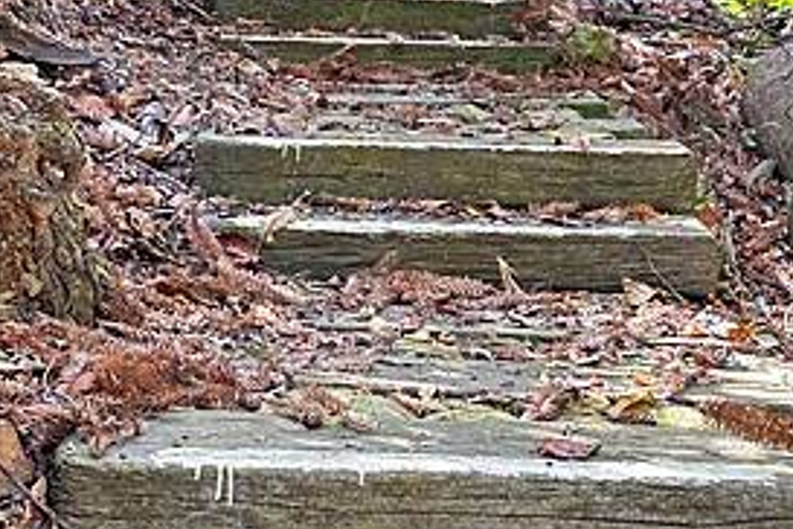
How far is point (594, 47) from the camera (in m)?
4.293
